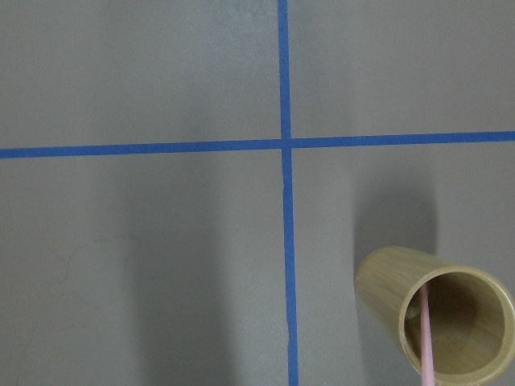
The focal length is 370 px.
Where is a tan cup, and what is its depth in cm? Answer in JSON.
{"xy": [471, 305], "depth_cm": 29.2}
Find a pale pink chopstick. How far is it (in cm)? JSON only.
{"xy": [428, 370], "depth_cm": 23.9}
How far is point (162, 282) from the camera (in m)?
0.376
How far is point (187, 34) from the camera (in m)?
0.379
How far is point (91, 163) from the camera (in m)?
0.380
